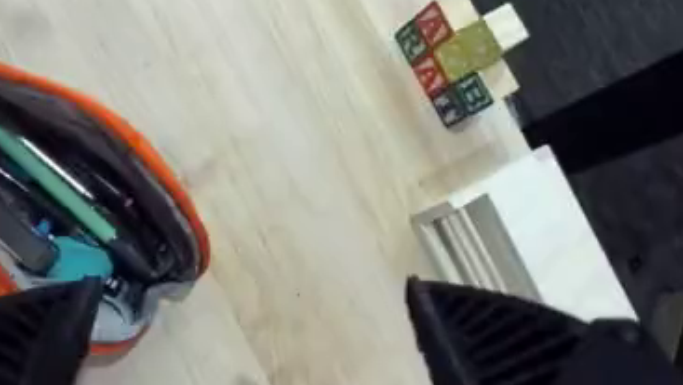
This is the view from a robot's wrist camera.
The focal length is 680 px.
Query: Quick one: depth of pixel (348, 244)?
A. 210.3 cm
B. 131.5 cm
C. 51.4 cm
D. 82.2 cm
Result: C
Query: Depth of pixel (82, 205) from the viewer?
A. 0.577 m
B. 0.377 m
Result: B
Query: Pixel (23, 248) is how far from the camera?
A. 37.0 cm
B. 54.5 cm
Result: A
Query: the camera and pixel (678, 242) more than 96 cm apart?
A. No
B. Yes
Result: B
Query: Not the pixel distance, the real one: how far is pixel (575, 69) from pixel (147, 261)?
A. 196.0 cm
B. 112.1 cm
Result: A
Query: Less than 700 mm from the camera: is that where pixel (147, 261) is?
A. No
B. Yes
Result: B
